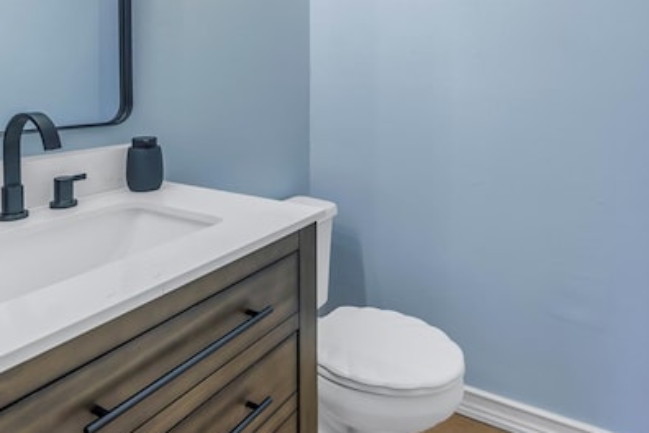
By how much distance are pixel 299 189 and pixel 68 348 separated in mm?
1491

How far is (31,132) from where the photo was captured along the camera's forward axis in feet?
4.20

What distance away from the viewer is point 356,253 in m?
2.17

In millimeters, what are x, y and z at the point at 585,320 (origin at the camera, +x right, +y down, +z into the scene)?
(794, 313, 1766)

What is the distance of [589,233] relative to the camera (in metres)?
1.72

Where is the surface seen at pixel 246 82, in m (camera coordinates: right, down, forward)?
(-0.25, -0.43, 1.85)

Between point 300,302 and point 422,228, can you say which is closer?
point 300,302

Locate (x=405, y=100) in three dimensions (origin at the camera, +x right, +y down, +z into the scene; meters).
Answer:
(0.28, -0.40, 1.97)

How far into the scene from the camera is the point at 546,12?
66.2 inches

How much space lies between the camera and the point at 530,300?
1.85 metres

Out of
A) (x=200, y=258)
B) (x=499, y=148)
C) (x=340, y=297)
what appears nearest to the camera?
(x=200, y=258)

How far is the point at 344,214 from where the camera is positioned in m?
2.17

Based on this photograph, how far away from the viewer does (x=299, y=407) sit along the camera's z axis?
1273 mm

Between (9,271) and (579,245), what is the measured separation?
151cm

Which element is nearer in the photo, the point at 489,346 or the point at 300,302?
the point at 300,302

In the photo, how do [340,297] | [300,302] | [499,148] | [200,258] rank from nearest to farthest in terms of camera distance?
[200,258]
[300,302]
[499,148]
[340,297]

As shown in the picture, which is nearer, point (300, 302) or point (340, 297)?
point (300, 302)

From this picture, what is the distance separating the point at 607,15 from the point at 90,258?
1494 mm

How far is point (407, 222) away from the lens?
204 cm

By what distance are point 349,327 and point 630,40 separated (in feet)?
3.72

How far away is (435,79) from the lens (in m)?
1.90

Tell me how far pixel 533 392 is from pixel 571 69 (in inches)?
40.5

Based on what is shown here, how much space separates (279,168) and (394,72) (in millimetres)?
520
